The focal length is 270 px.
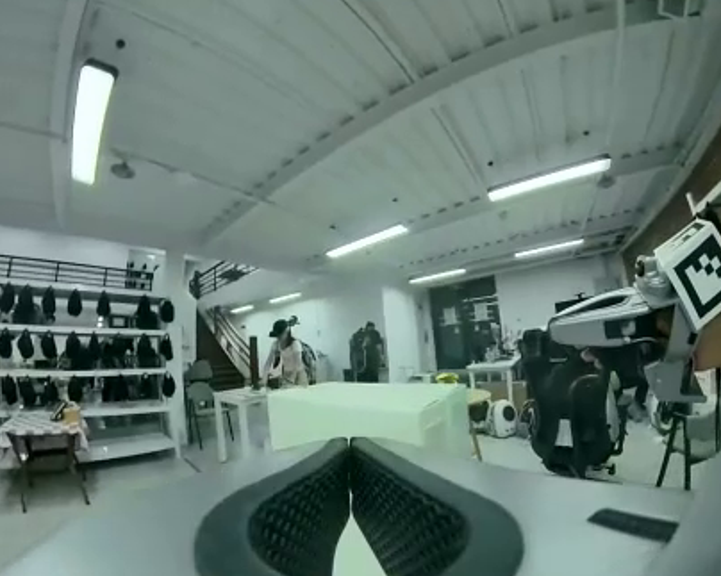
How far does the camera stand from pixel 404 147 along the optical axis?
237.1 centimetres

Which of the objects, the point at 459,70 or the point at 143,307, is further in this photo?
the point at 143,307

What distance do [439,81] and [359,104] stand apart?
0.611 meters

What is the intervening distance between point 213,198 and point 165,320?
1491 mm

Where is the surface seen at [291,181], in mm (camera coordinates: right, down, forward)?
(-631, -1013, 2406)

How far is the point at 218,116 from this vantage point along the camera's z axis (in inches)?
68.12

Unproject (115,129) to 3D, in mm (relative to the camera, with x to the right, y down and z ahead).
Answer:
(-1900, -1312, 1496)

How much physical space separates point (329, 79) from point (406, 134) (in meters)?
0.856

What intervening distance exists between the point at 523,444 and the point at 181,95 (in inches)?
166.82

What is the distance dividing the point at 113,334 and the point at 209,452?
1734mm

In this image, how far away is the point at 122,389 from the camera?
2125mm

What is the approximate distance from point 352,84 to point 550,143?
202.2 cm

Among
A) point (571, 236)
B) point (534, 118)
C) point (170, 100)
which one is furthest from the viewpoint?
point (571, 236)

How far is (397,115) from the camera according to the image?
5.793 ft

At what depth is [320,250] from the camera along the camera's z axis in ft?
15.492

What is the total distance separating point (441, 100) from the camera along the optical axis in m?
1.638

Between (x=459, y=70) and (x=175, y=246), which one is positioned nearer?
(x=459, y=70)

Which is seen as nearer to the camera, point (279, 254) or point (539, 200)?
point (539, 200)

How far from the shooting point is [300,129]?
6.654ft

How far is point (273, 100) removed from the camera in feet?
5.607

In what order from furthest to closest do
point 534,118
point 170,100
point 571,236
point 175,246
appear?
point 571,236, point 175,246, point 534,118, point 170,100

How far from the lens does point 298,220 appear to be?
357.1 cm

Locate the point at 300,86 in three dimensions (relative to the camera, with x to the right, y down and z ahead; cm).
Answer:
(-39.1, -141.1, 162.5)
